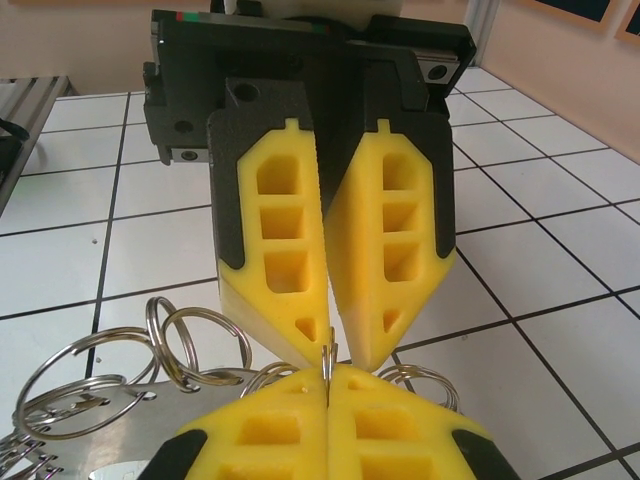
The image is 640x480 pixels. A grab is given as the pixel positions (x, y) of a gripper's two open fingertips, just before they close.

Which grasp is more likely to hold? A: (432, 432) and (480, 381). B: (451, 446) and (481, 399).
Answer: A

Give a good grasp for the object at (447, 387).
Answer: [[403, 356], [486, 431]]

